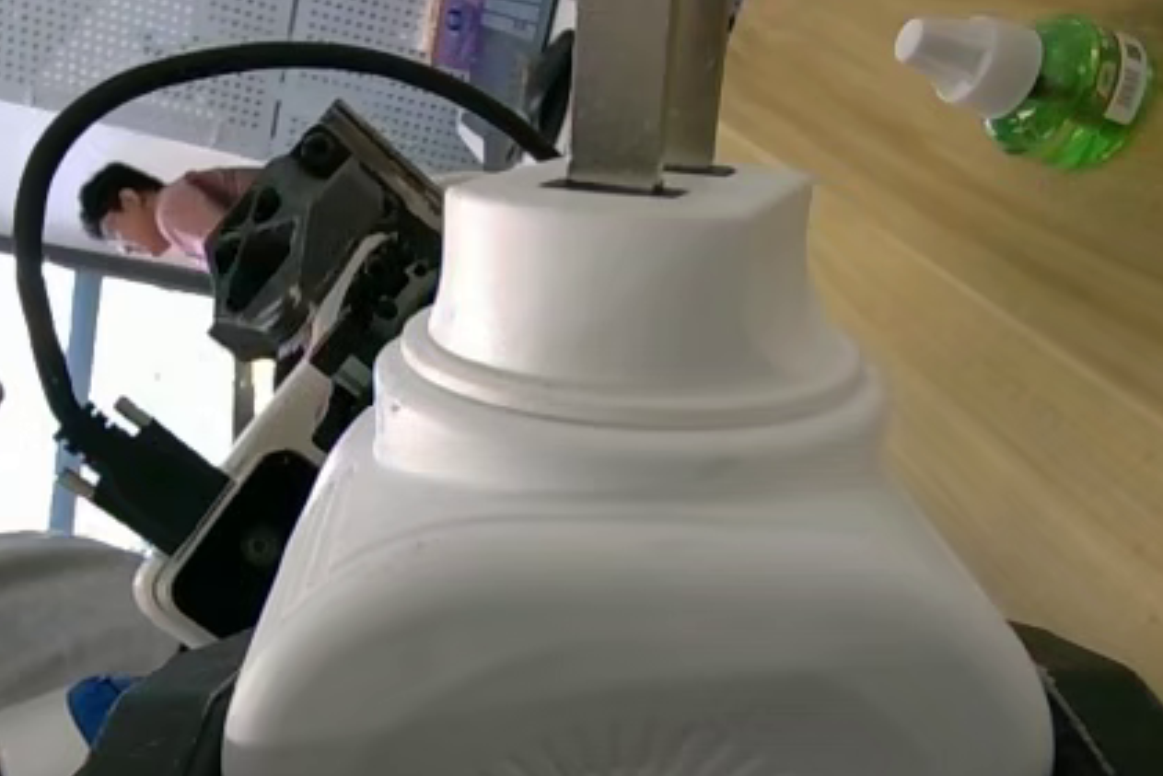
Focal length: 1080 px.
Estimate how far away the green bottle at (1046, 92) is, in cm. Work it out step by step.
True size ≈ 6.4 cm
Edges: (937, 92), (1147, 92)
Size in the image = 1147 - 937 = 210 px
Distance from the camera = focal length · true size / size in the image = 1080 · 6.4 / 210 = 32.9 cm
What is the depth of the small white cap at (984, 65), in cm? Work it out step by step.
True size ≈ 4.6 cm
Edges: (898, 36), (1034, 82)
Size in the image = √((1034 - 898)² + (82 - 36)²) = 144 px
Distance from the camera = focal length · true size / size in the image = 1080 · 4.6 / 144 = 34.5 cm
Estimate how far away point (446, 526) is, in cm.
6.7
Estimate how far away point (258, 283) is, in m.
0.243
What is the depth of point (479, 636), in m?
0.065
